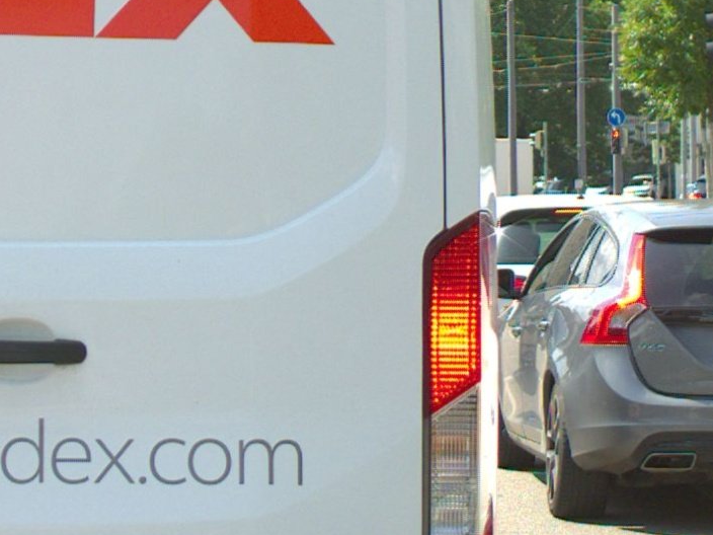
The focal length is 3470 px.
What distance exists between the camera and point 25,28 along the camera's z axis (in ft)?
17.0

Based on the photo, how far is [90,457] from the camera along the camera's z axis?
5.17 metres

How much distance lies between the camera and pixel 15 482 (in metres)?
5.15

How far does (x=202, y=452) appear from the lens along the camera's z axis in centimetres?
515

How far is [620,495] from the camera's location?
15706 millimetres

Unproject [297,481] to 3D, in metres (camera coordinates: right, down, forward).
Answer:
(-0.09, 0.32, 5.19)

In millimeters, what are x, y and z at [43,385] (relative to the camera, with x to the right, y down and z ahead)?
(-460, 173, 5092)

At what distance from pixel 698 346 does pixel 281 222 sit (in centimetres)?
1015

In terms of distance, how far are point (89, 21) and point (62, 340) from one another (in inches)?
18.9

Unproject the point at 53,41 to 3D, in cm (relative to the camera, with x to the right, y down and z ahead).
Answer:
(-45, -34, 517)

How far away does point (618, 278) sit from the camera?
631 inches

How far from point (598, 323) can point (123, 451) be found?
34.5 feet

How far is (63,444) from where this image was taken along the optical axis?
5.17m

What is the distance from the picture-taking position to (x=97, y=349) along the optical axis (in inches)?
201

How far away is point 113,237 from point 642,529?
1067 cm

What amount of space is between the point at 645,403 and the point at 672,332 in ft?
1.19

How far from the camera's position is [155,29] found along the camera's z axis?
519 cm
